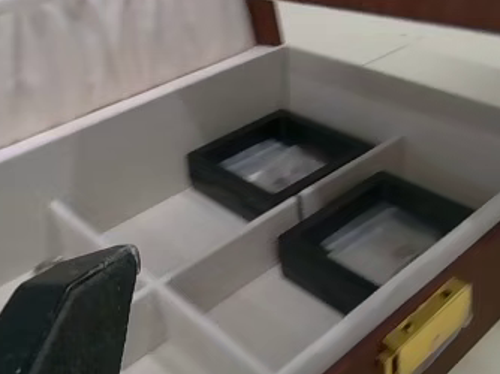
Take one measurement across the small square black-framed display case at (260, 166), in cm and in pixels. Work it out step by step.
Actual size ~ 7.5 cm
Edge pixels: (204, 194), (333, 130)
Size in pixels = sqrt((333 - 204)**2 + (194 - 130)**2) = 144 px
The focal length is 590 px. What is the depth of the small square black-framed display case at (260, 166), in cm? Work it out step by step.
Depth = focal length * actual size / size in pixels = 590 * 7.5 / 144 = 30.7 cm
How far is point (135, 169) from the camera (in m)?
0.284
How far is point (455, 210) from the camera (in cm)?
25.3
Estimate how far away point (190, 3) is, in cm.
31.1
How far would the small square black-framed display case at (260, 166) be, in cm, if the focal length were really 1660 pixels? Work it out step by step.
Depth = focal length * actual size / size in pixels = 1660 * 7.5 / 144 = 86.5 cm
